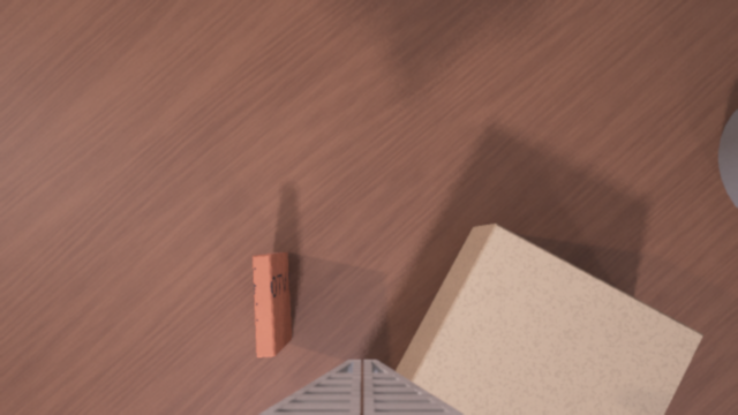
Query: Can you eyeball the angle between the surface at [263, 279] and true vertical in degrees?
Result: 89
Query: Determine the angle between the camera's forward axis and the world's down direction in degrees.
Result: 6
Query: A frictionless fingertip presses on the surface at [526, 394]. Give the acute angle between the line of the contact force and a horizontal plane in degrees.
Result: 90
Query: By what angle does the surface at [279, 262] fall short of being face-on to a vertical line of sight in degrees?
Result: 90
